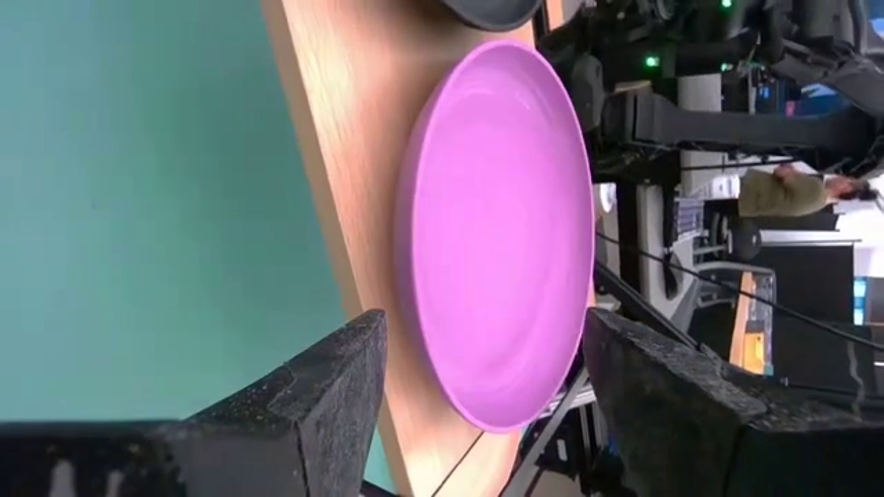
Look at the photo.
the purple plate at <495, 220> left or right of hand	right
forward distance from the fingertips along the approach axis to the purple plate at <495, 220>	5.7 inches
